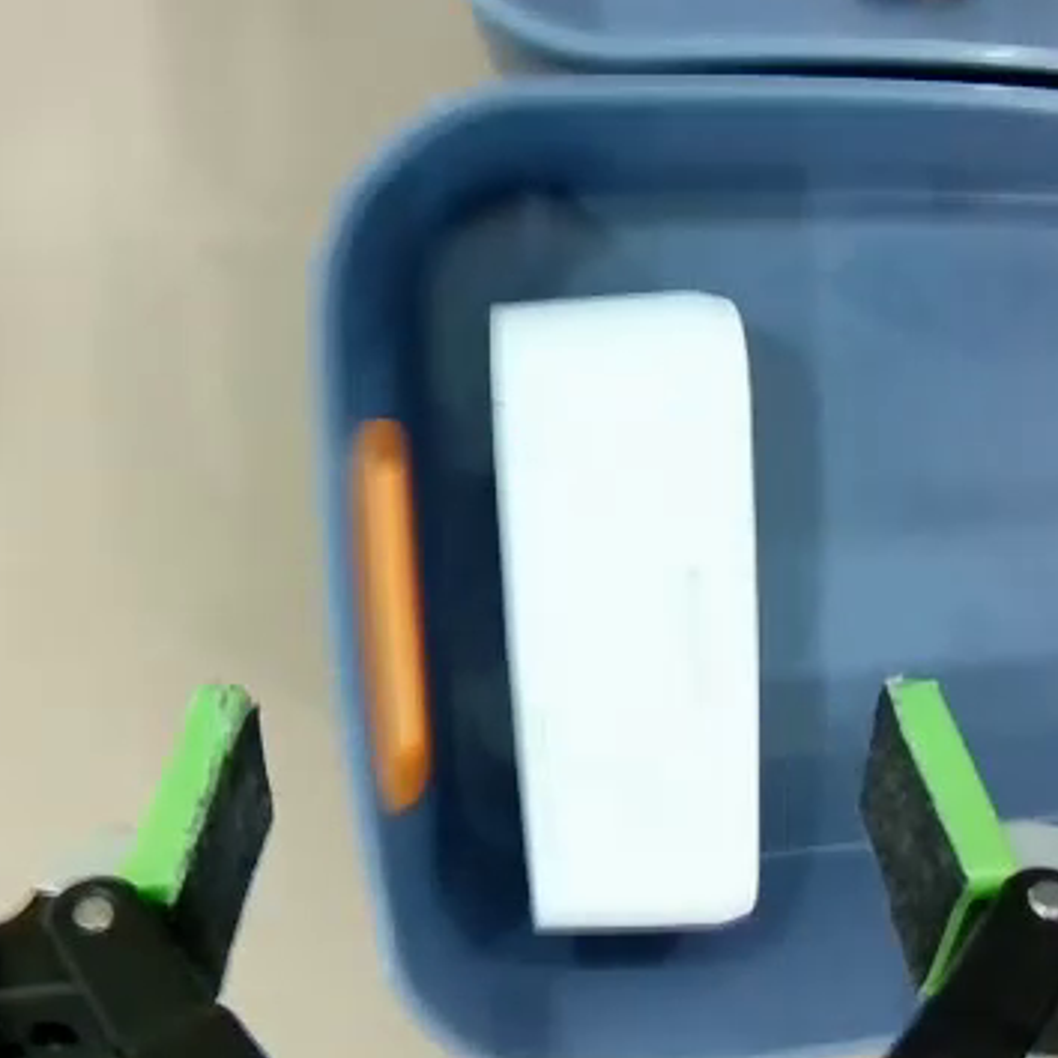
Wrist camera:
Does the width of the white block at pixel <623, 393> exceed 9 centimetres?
No.
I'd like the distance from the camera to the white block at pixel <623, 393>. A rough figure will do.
~20 centimetres.
